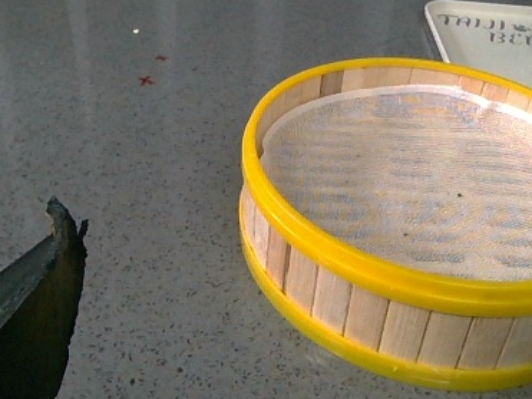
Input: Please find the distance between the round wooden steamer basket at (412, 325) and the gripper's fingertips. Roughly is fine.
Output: About 17 centimetres from the round wooden steamer basket.
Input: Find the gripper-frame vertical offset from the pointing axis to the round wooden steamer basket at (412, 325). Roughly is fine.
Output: It's 13 centimetres down in the gripper's frame.
